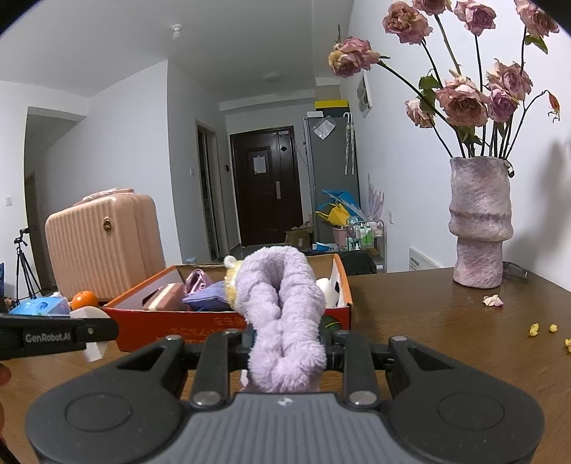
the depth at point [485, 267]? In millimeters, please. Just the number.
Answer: 387
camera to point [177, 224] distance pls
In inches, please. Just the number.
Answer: 107.0
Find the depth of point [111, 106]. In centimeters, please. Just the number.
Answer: 237.5
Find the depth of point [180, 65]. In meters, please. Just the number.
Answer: 2.444
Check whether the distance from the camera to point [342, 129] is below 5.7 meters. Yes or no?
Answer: yes
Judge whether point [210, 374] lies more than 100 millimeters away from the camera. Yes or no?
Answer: no
